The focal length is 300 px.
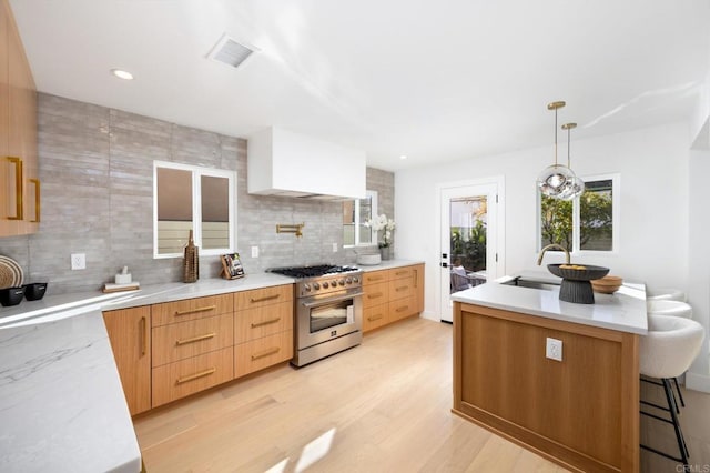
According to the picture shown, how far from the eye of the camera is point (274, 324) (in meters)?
2.81

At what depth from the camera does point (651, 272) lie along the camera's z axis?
295 centimetres

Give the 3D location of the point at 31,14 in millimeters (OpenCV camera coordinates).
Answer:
(-1490, -1019, 1403)

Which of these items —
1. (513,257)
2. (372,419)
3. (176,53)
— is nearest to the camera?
(176,53)

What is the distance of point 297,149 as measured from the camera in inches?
121

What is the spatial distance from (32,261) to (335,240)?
2.84 meters

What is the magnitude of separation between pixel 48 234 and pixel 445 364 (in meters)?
3.50

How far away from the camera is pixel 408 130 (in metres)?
3.03

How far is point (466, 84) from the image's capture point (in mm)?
2096

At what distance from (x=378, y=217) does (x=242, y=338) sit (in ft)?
8.86

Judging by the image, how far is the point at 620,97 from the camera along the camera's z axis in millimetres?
2285

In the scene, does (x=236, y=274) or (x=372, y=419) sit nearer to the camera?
(x=372, y=419)

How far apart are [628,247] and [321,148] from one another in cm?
330

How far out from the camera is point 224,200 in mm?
3182

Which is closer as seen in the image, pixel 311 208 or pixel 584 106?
pixel 584 106

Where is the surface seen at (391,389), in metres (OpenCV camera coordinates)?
(0.31, 1.31, 2.61)

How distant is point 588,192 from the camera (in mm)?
3330

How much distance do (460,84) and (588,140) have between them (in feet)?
7.03

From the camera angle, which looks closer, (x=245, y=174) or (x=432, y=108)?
(x=432, y=108)

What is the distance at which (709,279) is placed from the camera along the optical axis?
8.50 feet

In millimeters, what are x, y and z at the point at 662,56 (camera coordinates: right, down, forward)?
(1765, -1034, 1747)

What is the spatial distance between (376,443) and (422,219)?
3315 millimetres

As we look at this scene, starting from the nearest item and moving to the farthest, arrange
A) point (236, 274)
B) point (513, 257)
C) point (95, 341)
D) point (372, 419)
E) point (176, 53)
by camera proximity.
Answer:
point (95, 341) → point (176, 53) → point (372, 419) → point (236, 274) → point (513, 257)
